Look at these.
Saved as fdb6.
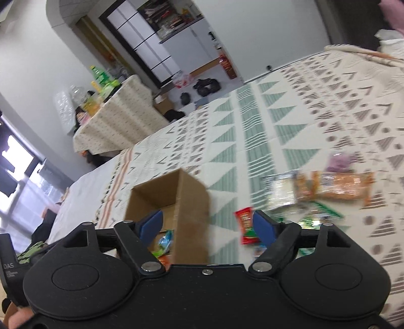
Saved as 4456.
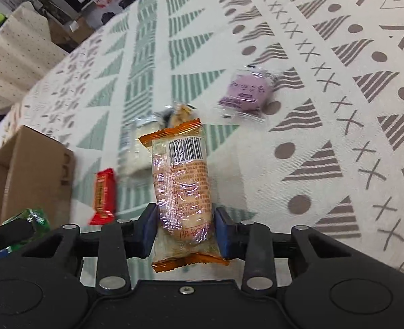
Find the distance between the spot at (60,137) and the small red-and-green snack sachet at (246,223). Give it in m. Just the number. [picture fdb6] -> 1.862
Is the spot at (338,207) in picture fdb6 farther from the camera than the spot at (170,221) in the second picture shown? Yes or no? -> yes
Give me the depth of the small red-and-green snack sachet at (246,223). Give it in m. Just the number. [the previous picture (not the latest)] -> 0.292
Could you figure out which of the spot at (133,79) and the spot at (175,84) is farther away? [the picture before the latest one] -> spot at (175,84)
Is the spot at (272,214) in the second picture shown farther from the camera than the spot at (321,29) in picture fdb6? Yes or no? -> no
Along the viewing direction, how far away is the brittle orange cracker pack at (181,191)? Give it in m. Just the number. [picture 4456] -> 0.134
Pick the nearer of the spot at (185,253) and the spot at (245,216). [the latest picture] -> spot at (185,253)
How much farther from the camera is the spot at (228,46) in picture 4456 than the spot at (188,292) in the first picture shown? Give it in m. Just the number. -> 0.229
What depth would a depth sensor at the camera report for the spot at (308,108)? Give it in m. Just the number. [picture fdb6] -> 0.386
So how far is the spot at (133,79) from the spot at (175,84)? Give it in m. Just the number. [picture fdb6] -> 1.650
